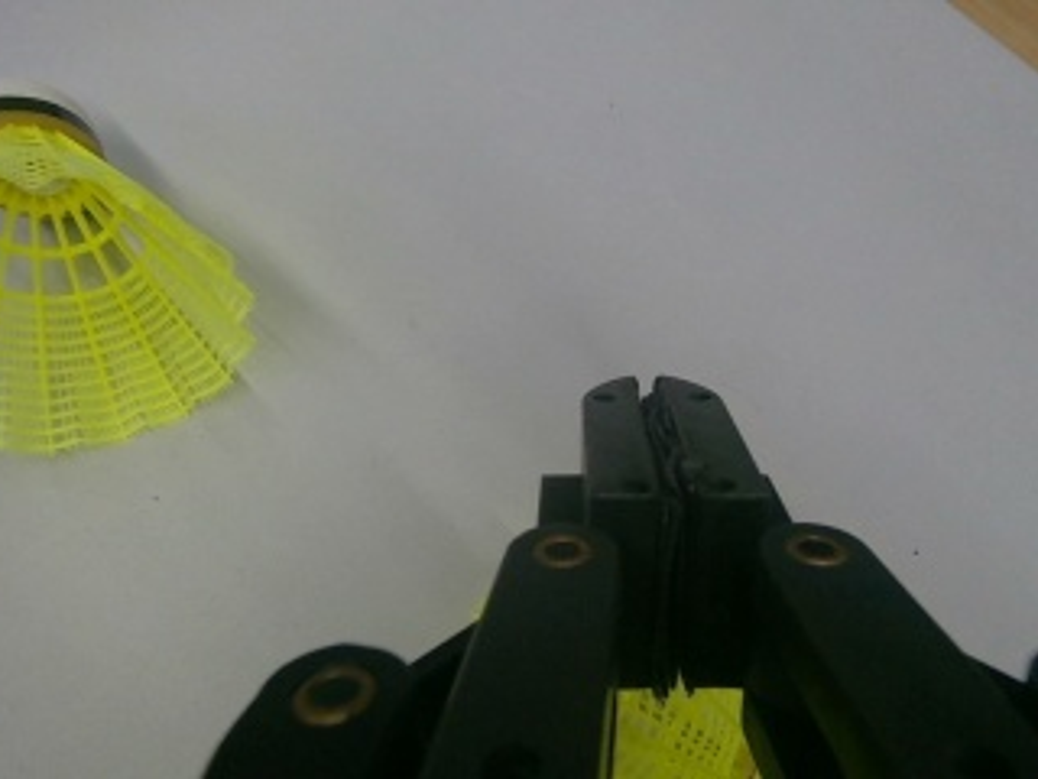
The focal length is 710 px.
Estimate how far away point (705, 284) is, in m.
0.19
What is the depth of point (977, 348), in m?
0.20
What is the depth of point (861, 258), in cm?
20.0
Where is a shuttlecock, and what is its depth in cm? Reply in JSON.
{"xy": [72, 300], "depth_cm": 15.6}
